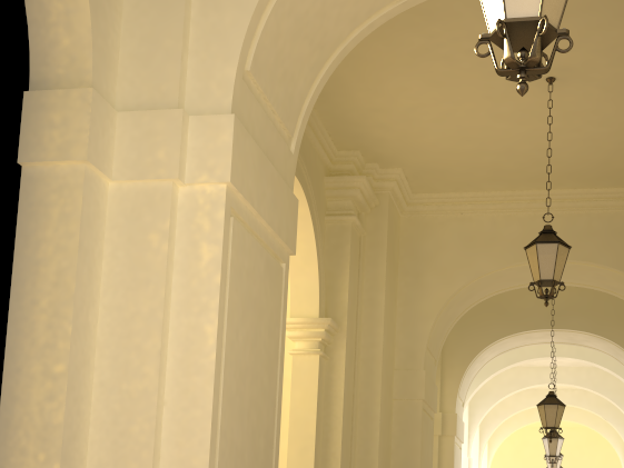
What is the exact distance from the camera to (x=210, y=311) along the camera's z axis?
5.75 meters

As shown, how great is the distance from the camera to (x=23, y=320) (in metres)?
5.57

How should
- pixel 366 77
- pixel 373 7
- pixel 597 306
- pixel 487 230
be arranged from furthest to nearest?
pixel 597 306, pixel 487 230, pixel 366 77, pixel 373 7

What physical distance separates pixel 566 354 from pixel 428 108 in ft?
42.1

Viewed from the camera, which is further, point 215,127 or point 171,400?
point 215,127

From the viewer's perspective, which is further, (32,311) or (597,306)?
(597,306)

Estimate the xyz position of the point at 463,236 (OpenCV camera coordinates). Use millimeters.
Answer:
(2212, 37, 14393)

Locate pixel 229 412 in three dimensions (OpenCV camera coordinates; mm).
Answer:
(-503, 1076, 5841)

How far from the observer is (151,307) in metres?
5.74

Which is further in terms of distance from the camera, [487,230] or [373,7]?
[487,230]

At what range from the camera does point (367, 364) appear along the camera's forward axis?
13.1 m

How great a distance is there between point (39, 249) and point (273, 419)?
200 cm

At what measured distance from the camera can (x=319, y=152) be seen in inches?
502

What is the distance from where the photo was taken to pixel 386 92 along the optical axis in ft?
38.0

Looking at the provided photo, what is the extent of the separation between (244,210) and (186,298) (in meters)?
0.76

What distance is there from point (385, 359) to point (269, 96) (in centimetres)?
716

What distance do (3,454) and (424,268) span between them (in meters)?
9.66

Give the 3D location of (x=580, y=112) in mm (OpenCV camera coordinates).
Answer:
(3144, -1399, 11716)

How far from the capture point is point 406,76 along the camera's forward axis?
11.2 meters

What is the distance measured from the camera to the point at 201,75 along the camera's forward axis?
6.24 metres

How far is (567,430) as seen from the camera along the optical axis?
38.6 m

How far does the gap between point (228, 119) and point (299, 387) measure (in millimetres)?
6562

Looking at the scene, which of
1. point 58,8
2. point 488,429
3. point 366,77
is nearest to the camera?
point 58,8
